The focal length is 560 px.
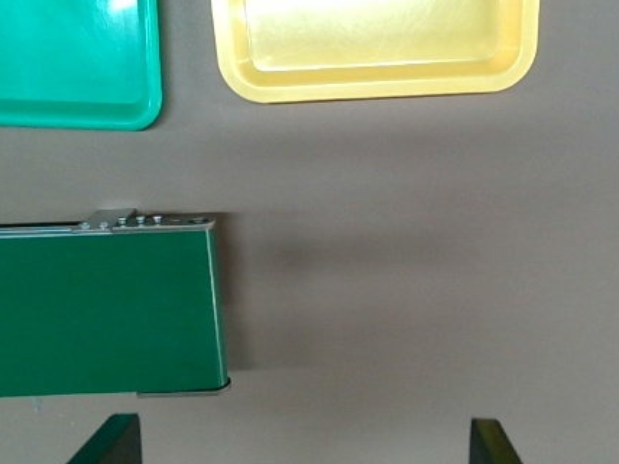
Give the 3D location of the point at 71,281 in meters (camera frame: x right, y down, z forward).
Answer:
(-0.198, 0.041, 0.480)

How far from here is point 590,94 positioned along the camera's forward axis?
485 millimetres

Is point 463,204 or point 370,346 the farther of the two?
point 370,346

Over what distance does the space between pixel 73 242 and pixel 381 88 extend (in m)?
0.28

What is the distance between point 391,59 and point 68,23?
0.28 m

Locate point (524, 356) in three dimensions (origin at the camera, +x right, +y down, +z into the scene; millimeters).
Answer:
(224, 130, 568)

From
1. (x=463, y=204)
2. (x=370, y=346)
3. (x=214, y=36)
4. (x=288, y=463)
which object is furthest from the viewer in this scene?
(x=288, y=463)

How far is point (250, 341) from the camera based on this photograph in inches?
22.49

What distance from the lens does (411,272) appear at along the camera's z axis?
1.782 ft

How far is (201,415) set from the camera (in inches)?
23.64

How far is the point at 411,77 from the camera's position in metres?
0.47

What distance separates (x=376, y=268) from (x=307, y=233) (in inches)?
2.98

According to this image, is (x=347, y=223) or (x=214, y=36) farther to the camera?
(x=347, y=223)

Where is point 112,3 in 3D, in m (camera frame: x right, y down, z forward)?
(-0.165, -0.192, 0.477)

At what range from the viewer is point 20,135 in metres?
0.52

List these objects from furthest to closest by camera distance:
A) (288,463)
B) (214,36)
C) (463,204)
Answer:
(288,463)
(463,204)
(214,36)

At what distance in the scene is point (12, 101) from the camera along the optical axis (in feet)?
1.64

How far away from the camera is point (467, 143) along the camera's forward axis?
19.80 inches

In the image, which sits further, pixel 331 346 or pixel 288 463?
pixel 288 463

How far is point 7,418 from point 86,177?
0.930 ft

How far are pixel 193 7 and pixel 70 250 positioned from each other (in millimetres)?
227

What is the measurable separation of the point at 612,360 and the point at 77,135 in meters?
0.57

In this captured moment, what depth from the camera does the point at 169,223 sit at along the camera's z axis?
1.581 ft
